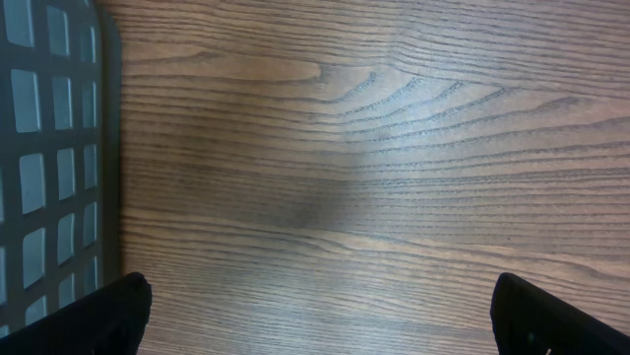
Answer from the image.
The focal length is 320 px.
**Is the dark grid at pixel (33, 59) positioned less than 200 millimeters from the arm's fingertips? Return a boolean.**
True

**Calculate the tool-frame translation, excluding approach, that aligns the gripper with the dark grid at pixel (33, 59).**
Left by 123 millimeters and up by 58 millimeters

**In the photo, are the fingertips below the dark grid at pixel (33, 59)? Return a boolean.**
True

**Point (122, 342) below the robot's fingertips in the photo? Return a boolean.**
True

